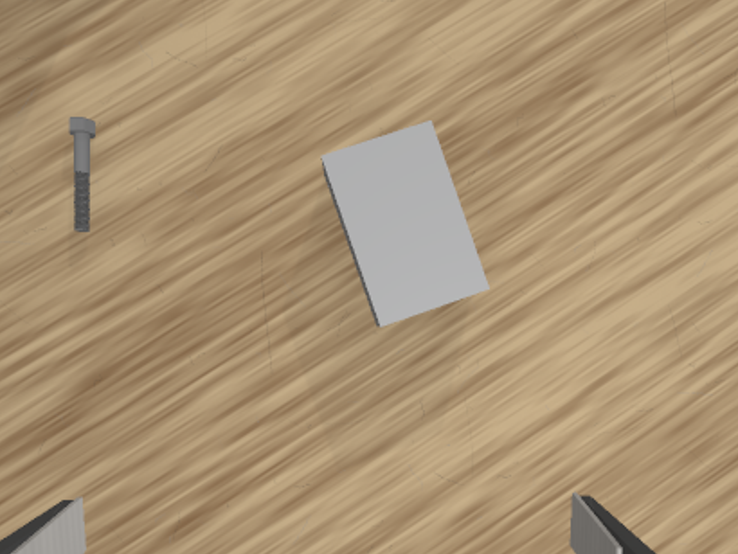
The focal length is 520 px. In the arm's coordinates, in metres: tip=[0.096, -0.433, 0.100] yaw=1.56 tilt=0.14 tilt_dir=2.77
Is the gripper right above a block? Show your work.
Block: at (404, 223)
Going straight down, the gripper lands at: (336, 439)
Error right in the image ≈ 0.021 m
Error up in the image ≈ 0.074 m
Image right, in the arm's axes = (cos(yaw), sin(yaw)) = (cos(1.56), sin(1.56)) = (0.011, 1.000)
Image up, in the arm's axes = (-sin(yaw), cos(yaw)) = (-1.000, 0.011)
Move = error right × image right + error up × image up = 0.021 × (0.011, 1.000) + 0.074 × (-1.000, 0.011) = (-0.074, 0.022) m
New position = tip + move = (0.096, -0.433) + (-0.074, 0.022) = (0.022, -0.411) m
Length of the move = √((-0.074)² + 0.022²) = 0.077 m
Lined up (within 0.02 m)? 0.077 ≥ 0.02, so no
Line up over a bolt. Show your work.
Bolt: at (81, 169)
Going straight down, the gripper lands at: (336, 439)
Error right in the image ≈ -0.087 m
Error up in the image ≈ 0.095 m
Image right, in the arm's axes = (cos(yaw), sin(yaw)) = (cos(1.56), sin(1.56)) = (0.011, 1.000)
Image up, in the arm's axes = (-sin(yaw), cos(yaw)) = (-1.000, 0.011)
Move = error right × image right + error up × image up = -0.087 × (0.011, 1.000) + 0.095 × (-1.000, 0.011) = (-0.096, -0.086) m
New position = tip + move = (0.096, -0.433) + (-0.096, -0.086) = (0.000, -0.519) m
Length of the move = √((-0.096)² + (-0.086)²) = 0.129 m
Lined up to begin with (within 0.02 m)? 0.129 ≥ 0.02, so no
